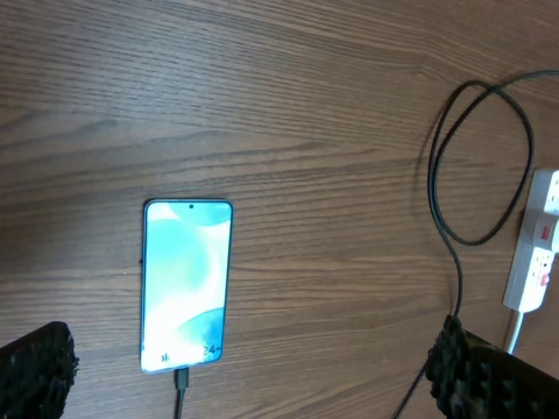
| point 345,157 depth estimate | 15.1 in |
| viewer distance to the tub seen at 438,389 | not found |
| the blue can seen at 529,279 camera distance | no blue can in view |
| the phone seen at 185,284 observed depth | 12.9 in |
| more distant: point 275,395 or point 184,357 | point 275,395 |
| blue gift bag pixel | no blue gift bag in view |
